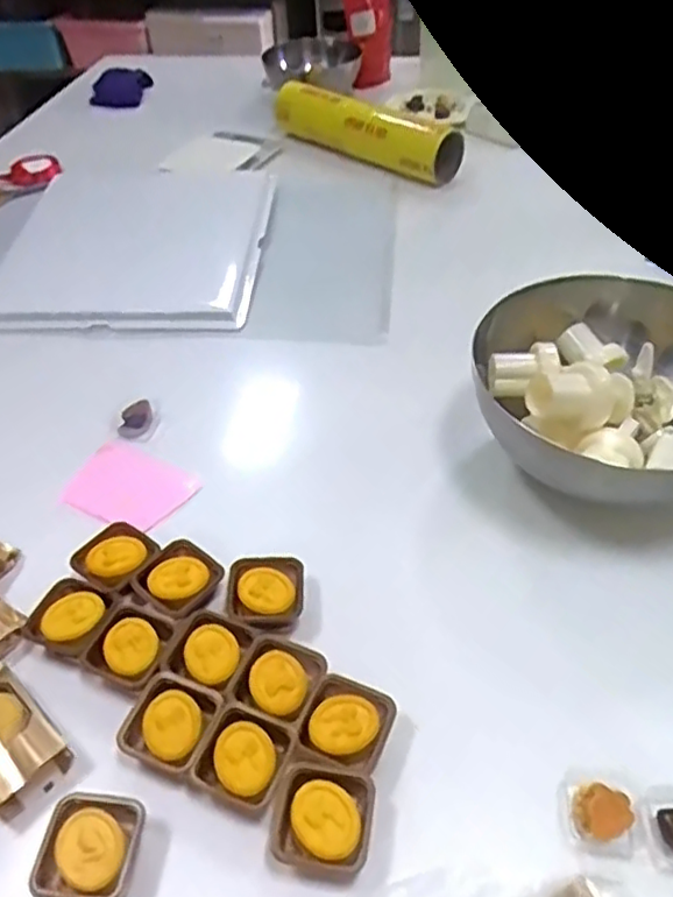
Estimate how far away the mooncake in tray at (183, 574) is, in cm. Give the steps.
Edge pixels: (203, 551), (155, 609)
Actual size ≈ 6.7 cm
Apparent size = √((203 − 155)² + (609 − 551)²) = 75 px
Focal length ≈ 710 px
Depth = focal length × actual size / apparent size = 710 × 6.7 / 75 = 63.4 cm
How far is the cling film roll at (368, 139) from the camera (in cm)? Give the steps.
Edge pixels: (274, 104), (461, 162)
Actual size ≈ 32.1 cm
Apparent size = √((461 − 274)² + (162 − 104)²) = 196 px
Depth = focal length × actual size / apparent size = 710 × 32.1 / 196 = 116.3 cm
